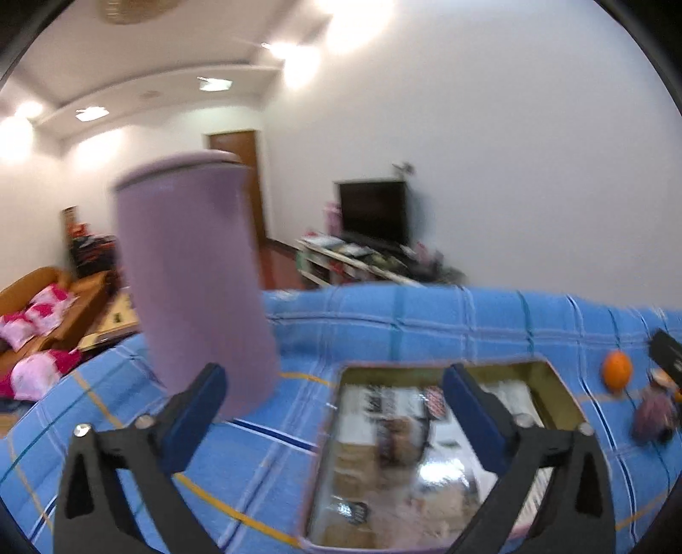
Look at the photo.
> Is the surface at (x=454, y=146) at less than 260 cm from the camera?
Yes.
> Find the distance between the surface at (x=151, y=166) and the camera.
Roughly 13 cm.
> how about the surface at (x=444, y=100), is it farther than 200 cm from the camera
No.
> What depth does the camera see the surface at (x=364, y=359) at?
Roughly 26 cm.
> please estimate depth for the surface at (x=329, y=163)
Roughly 235 cm.
